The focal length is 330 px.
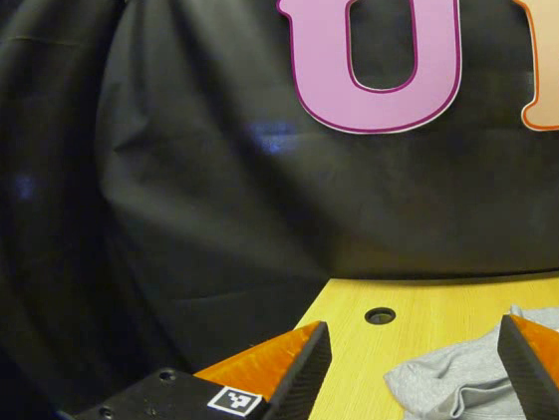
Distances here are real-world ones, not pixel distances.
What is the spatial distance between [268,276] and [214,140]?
290 millimetres

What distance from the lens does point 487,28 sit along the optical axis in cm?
30.9

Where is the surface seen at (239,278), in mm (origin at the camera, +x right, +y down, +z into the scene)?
(-83, 145, 600)

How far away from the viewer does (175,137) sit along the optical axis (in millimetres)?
531

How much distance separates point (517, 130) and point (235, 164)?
449 millimetres

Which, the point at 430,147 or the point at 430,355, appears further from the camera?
the point at 430,147

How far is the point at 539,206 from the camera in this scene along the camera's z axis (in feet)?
1.209

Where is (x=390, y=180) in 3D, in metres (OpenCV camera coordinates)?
(0.165, -0.051, 0.455)

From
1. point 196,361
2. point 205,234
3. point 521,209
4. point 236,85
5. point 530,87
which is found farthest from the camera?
point 196,361

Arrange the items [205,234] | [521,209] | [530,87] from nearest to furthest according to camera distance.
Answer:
1. [530,87]
2. [521,209]
3. [205,234]

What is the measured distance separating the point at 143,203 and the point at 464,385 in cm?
58.7

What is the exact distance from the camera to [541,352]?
7.5cm

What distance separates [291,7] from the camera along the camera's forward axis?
0.414 meters

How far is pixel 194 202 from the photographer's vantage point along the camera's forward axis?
56.2 cm

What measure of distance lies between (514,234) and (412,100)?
0.984 ft

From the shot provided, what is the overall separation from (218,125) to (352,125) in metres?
0.224

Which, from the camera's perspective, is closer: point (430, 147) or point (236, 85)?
point (430, 147)

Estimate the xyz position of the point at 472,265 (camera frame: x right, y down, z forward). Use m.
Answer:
(0.321, 0.118, 0.465)

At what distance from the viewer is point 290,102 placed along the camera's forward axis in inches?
18.52

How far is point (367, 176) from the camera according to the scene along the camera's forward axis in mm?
466

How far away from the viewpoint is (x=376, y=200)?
0.478m

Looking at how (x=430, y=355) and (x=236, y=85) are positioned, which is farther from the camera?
(x=236, y=85)

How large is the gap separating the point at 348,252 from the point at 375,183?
0.529ft
